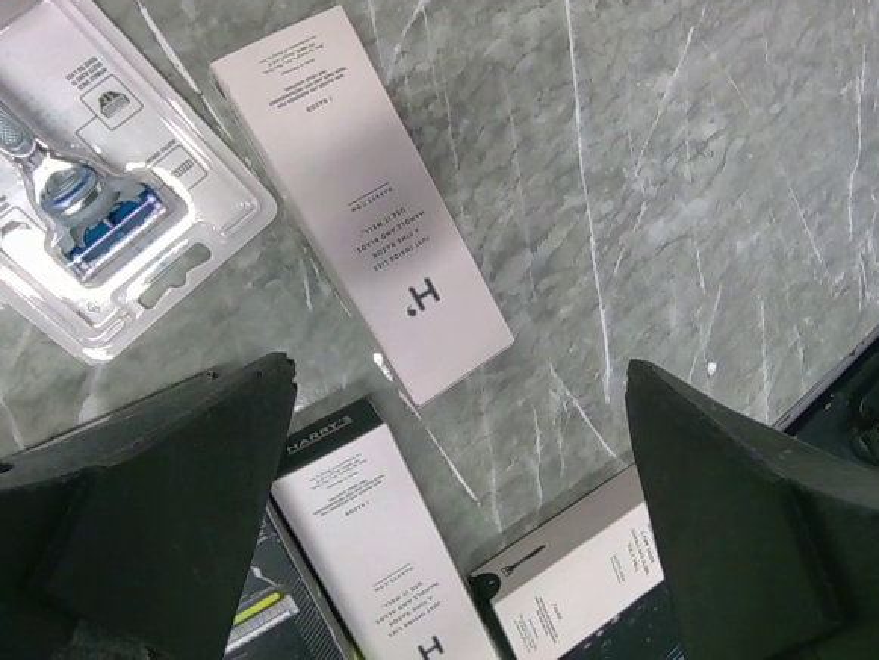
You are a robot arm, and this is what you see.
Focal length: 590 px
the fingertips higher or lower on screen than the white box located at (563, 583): higher
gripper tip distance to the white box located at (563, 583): 8.7 in
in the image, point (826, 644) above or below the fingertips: below
